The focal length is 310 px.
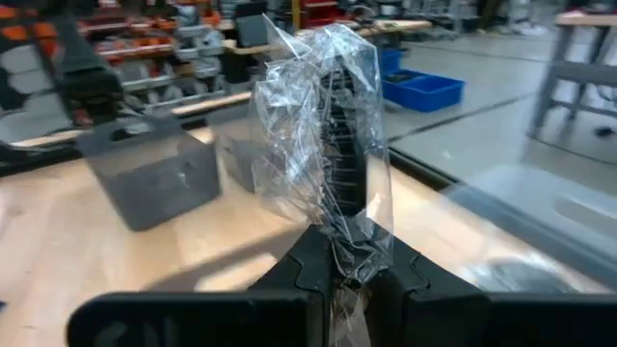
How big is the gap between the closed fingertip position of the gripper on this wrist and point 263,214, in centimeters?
27.8

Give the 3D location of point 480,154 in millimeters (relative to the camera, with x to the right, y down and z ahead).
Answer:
(1160, -142, 2112)

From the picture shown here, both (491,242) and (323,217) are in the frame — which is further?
(491,242)

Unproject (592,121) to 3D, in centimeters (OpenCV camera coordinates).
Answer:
(220.1, -41.9, 241.0)

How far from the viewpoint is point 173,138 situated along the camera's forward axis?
0.48 m

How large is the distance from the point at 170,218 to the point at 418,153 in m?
2.04

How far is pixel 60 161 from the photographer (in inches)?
21.43

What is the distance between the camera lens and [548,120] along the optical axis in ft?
8.21

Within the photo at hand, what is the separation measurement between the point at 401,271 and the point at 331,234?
0.03 m

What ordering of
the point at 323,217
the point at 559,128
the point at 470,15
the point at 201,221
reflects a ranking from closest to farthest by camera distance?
the point at 323,217, the point at 201,221, the point at 559,128, the point at 470,15

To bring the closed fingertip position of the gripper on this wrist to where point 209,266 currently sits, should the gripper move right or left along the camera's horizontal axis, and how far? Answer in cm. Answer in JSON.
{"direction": "left", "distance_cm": 7.5}

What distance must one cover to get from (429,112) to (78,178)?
9.247 ft

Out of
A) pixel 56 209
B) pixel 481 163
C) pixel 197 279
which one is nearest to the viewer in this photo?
pixel 197 279

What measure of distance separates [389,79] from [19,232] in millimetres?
3176

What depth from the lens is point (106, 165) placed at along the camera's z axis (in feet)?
1.43

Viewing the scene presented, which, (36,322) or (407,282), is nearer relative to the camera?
(407,282)

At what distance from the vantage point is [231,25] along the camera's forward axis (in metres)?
2.17

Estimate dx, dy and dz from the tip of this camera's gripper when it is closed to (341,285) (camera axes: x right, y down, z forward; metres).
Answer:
(-0.002, 0.011, -0.025)

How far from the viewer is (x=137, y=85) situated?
1.95m

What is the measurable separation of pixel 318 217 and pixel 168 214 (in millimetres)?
332

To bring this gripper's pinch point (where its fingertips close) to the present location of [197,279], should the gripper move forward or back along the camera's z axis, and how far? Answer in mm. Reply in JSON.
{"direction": "forward", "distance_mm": 88}

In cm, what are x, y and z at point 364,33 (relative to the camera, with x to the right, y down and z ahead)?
(42.8, -110.4, 241.5)

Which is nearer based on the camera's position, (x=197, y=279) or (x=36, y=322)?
(x=197, y=279)

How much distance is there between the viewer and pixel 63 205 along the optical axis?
426mm

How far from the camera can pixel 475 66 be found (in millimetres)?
3991

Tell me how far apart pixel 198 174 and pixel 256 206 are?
8.2cm

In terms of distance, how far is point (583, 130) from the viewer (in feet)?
7.54
